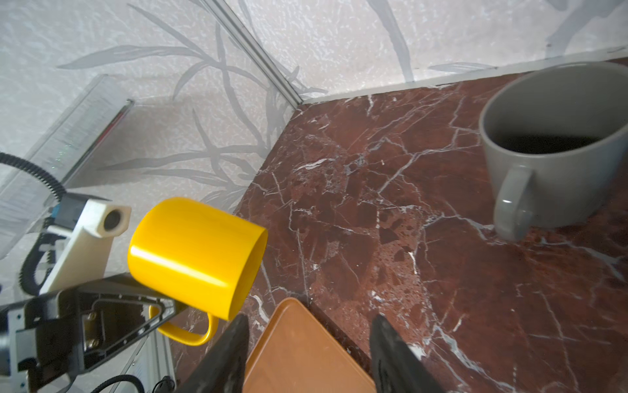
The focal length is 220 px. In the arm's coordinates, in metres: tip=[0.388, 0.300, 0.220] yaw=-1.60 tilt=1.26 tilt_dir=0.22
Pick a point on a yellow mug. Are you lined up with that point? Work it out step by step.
Yellow mug: at (197, 249)
Going straight down, the gripper lands at: (432, 366)
Offset right in the picture ≈ -0.100 m
Offset up in the picture ≈ 0.063 m
Picture right, in the arm's axes = (cos(yaw), sin(yaw)) = (cos(-1.60), sin(-1.60)) = (-0.029, -1.000)
Picture up, in the arm's axes = (-sin(yaw), cos(yaw)) = (1.000, -0.029)
Move = offset right × picture right + offset up × picture up = -0.100 × (-0.029, -1.000) + 0.063 × (1.000, -0.029) = (0.066, 0.098) m
Target = tip + move = (0.388, 0.300) + (0.066, 0.098) = (0.454, 0.398) m
Distance to move = √(0.066² + 0.098²) = 0.118 m
Lined up (within 0.02 m)? 0.118 ≥ 0.02, so no
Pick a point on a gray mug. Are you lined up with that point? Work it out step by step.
Gray mug: at (554, 120)
Going straight down, the gripper lands at: (432, 366)
Offset right in the picture ≈ 0.171 m
Offset up in the picture ≈ 0.144 m
Picture right, in the arm's axes = (cos(yaw), sin(yaw)) = (cos(-1.60), sin(-1.60)) = (-0.029, -1.000)
Picture up, in the arm's axes = (-sin(yaw), cos(yaw)) = (1.000, -0.029)
Move = offset right × picture right + offset up × picture up = 0.171 × (-0.029, -1.000) + 0.144 × (1.000, -0.029) = (0.139, -0.175) m
Target = tip + move = (0.388, 0.300) + (0.139, -0.175) = (0.527, 0.125) m
Distance to move = √(0.139² + (-0.175)²) = 0.223 m
Lined up (within 0.02 m)? 0.223 ≥ 0.02, so no
